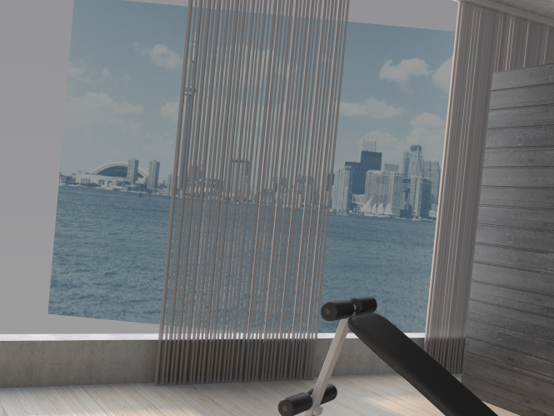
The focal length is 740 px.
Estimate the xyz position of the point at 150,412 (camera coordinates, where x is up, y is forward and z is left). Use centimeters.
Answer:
(-106, 384, 66)

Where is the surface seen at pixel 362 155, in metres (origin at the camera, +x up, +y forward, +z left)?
(2.41, 34.03, -3.96)

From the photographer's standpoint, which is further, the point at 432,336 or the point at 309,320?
the point at 432,336

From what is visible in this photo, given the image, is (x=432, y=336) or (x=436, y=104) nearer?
(x=432, y=336)

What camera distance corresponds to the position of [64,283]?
34508 mm

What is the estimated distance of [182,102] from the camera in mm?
4391

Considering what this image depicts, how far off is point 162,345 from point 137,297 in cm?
3068

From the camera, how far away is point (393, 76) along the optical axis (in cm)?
3396

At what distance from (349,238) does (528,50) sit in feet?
93.7

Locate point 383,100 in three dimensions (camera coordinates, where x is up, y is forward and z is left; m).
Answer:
(4.93, 33.98, -4.90)

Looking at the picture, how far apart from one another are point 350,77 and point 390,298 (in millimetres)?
10299

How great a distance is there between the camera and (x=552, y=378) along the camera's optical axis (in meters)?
4.23

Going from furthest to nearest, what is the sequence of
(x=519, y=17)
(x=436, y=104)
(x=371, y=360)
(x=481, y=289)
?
(x=436, y=104)
(x=519, y=17)
(x=371, y=360)
(x=481, y=289)

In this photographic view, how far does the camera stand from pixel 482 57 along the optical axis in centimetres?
545

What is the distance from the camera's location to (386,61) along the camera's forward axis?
3398 centimetres

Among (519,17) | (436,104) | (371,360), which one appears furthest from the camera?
(436,104)

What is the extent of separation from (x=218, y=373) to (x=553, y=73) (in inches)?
108

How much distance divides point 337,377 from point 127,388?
1490 mm

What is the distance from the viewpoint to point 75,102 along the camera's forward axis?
34.5 meters

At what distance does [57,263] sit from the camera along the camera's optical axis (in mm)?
34505

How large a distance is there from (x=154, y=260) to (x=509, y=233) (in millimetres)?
30658

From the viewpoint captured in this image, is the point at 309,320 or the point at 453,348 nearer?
the point at 309,320

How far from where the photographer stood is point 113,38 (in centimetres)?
3442
